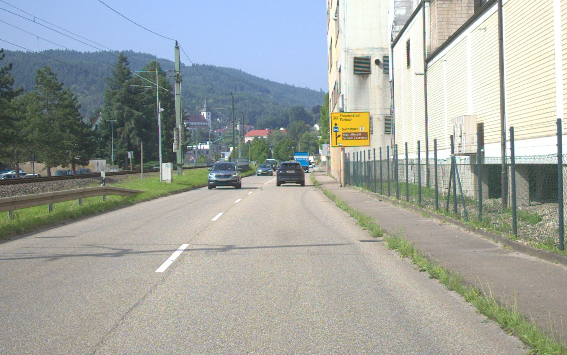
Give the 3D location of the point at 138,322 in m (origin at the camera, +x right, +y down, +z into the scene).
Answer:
(-1.37, 1.41, 9.69)

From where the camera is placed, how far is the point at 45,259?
16.0 metres

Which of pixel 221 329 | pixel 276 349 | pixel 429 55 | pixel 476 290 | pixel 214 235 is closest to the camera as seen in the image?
pixel 276 349

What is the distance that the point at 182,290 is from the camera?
12.3 m

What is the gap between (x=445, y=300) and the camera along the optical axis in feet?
37.0

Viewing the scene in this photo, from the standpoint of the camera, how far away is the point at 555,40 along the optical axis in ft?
60.6

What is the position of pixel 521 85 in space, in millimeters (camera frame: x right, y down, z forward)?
(5168, -1892, 21777)

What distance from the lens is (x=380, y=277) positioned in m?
13.6

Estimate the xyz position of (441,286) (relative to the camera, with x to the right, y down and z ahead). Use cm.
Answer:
(200, 139, 1267)

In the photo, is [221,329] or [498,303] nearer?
[221,329]

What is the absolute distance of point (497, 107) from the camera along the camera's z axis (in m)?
24.8

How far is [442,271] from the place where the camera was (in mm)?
13053

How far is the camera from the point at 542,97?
64.8 ft

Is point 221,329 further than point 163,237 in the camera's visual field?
No

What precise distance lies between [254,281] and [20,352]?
530 centimetres

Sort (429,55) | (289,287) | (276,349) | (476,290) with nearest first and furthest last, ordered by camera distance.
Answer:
(276,349), (476,290), (289,287), (429,55)

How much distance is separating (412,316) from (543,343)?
228 cm

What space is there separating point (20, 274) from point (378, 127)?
4504cm

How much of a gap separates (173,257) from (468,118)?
1250cm

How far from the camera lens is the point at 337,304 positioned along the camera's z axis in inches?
435

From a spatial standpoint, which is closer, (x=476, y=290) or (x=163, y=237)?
(x=476, y=290)

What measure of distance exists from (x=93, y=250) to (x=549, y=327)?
10478mm

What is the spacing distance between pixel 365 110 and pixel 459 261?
4334 centimetres
